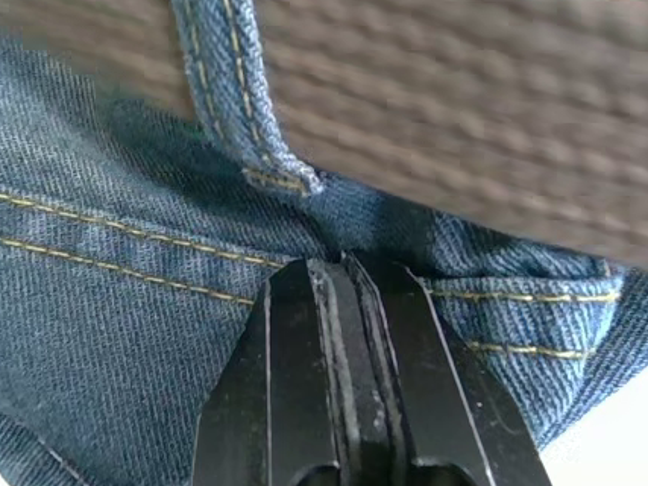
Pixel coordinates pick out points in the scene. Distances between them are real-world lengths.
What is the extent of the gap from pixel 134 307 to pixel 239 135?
1.49 inches

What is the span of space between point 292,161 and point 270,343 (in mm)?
22

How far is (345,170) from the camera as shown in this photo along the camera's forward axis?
0.232ft

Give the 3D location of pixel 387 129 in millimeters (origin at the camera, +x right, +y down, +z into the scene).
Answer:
(7, -13, 66)

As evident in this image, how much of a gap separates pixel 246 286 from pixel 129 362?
0.023 m

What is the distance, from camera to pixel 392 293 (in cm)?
7.7

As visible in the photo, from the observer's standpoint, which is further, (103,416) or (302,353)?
(103,416)

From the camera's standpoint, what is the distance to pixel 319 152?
0.069m

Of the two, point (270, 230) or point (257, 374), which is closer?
point (257, 374)

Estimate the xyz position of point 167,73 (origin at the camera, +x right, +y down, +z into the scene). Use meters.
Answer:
(-0.019, -0.020, 0.069)

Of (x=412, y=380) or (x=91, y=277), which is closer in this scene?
(x=412, y=380)

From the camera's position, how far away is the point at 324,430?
2.24 inches

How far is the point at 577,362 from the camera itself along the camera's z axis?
0.079 m

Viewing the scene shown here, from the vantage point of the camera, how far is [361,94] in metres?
0.064

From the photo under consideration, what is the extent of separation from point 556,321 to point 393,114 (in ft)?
0.115

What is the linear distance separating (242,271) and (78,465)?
4.4 cm

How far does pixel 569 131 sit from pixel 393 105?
1.9 cm

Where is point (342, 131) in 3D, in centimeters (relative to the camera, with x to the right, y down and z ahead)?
(0.2, -1.3, 6.7)

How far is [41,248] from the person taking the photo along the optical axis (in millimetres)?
91

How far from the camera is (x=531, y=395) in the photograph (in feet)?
0.262

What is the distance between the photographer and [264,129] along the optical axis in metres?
0.067
